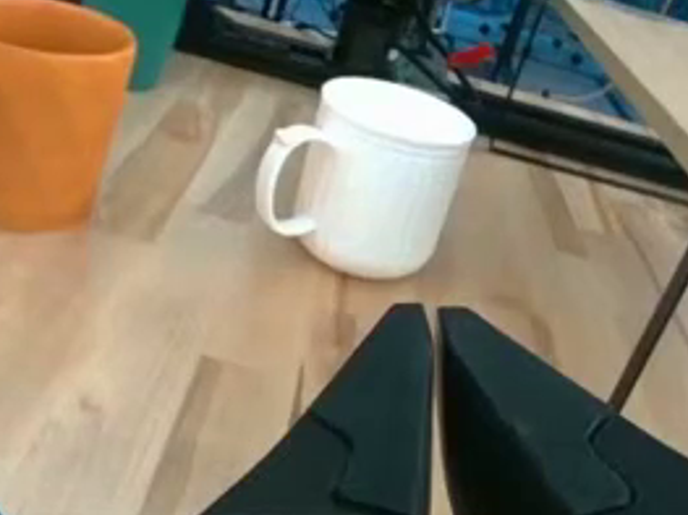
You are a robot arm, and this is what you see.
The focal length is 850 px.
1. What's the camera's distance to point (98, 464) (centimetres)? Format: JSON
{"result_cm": 31}
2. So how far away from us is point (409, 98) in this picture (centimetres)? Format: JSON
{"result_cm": 49}
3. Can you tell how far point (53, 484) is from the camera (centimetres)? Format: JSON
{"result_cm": 29}
